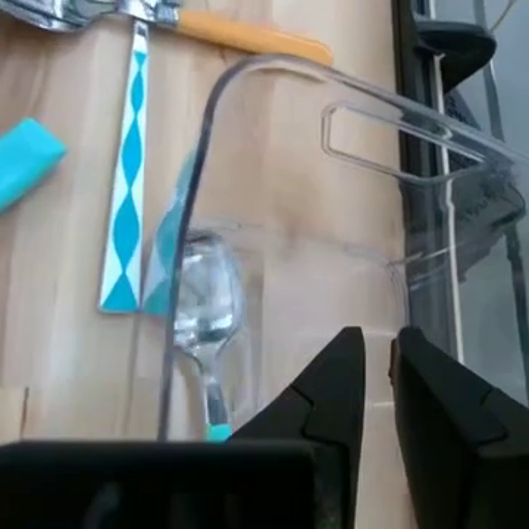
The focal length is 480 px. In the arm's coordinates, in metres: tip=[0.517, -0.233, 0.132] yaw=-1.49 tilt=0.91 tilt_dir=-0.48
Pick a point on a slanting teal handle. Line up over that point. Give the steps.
Slanting teal handle: pixel (5, 171)
Going straight down, the gripper lands at: (194, 398)
Gap right in the picture: about -0.085 m
Gap up in the picture: about 0.074 m
Picture right, in the arm's axes = (cos(yaw), sin(yaw)) = (cos(-1.49), sin(-1.49)) = (0.081, -0.997)
Picture up, in the arm's axes = (-sin(yaw), cos(yaw)) = (0.997, 0.081)
Move = gap right * picture right + gap up * picture up = -0.085 * (0.081, -0.997) + 0.074 * (0.997, 0.081) = (0.067, 0.091) m
Target = tip + move = (0.517, -0.233) + (0.067, 0.091) = (0.584, -0.142) m
Length of the move = sqrt(0.067^2 + 0.091^2) = 0.113 m
Lined up already (within 0.02 m)? 0.113 >= 0.02, so no
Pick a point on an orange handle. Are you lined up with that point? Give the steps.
Orange handle: pixel (256, 38)
Going straight down, the gripper lands at: (194, 398)
Gap right in the picture: about 0.007 m
Gap up in the picture: about 0.192 m
Picture right, in the arm's axes = (cos(yaw), sin(yaw)) = (cos(-1.49), sin(-1.49)) = (0.081, -0.997)
Picture up, in the arm's axes = (-sin(yaw), cos(yaw)) = (0.997, 0.081)
Move = gap right * picture right + gap up * picture up = 0.007 * (0.081, -0.997) + 0.192 * (0.997, 0.081) = (0.192, 0.009) m
Target = tip + move = (0.517, -0.233) + (0.192, 0.009) = (0.709, -0.224) m
Length of the move = sqrt(0.192^2 + 0.009^2) = 0.192 m
Lined up (within 0.02 m)? 0.192 >= 0.02, so no
